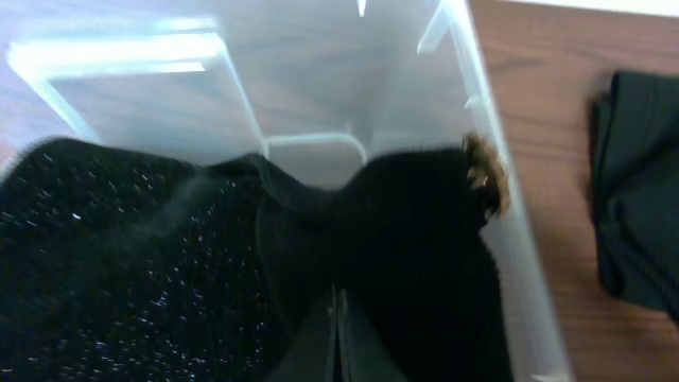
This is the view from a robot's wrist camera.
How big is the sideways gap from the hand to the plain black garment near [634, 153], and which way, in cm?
right by 22.0 centimeters
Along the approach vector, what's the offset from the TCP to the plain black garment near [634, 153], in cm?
17.0 centimeters
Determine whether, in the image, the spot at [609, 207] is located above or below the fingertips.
above
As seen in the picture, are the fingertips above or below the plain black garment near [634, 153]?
below
